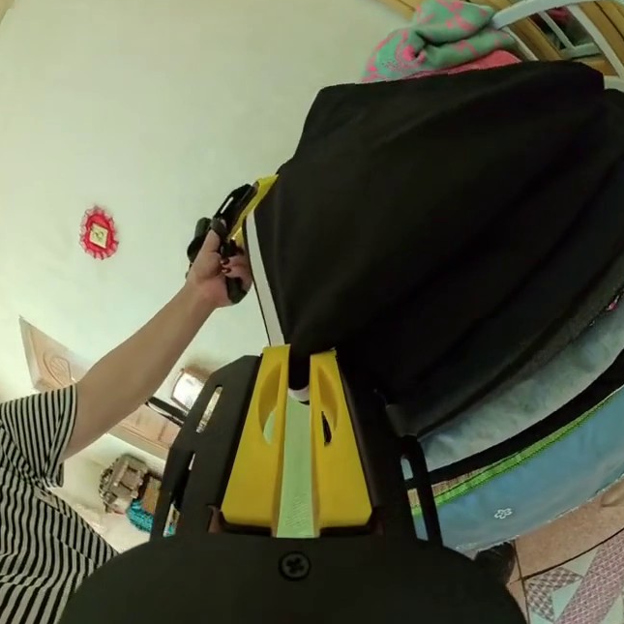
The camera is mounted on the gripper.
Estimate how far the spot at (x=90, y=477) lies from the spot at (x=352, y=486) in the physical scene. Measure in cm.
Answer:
389.9 cm
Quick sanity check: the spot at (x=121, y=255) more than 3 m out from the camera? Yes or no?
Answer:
no
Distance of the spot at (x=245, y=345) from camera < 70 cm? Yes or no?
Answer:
no
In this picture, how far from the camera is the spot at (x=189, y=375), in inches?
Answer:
61.4 in
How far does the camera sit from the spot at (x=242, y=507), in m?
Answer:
0.053 m
